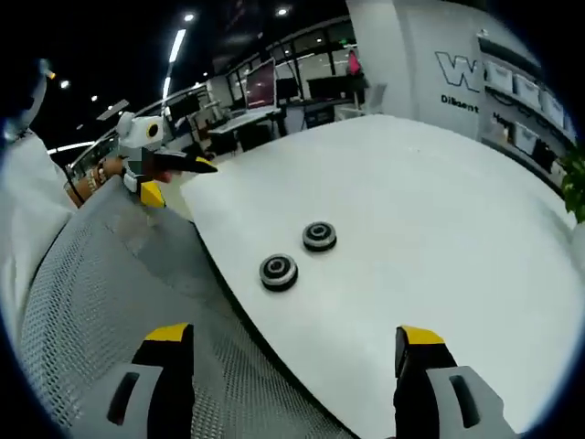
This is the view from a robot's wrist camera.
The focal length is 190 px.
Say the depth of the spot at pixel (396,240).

234 mm

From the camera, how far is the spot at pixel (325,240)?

238 mm

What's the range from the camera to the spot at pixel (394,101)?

1558 mm

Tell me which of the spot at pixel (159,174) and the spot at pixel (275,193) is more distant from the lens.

the spot at pixel (275,193)

